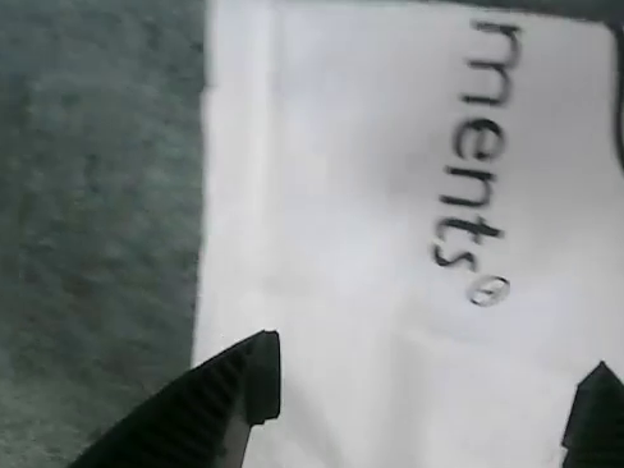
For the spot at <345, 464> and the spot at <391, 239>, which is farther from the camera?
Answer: The spot at <345, 464>
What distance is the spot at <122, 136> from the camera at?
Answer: About 17 centimeters
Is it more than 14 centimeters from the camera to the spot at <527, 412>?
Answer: Yes
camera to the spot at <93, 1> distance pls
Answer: About 15 centimeters
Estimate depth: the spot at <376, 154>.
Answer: About 16 centimeters
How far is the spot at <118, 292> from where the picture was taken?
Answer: About 18 centimeters
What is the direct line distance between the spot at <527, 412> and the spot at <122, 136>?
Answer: About 15 centimeters
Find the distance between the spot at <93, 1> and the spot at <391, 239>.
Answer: About 10 centimeters
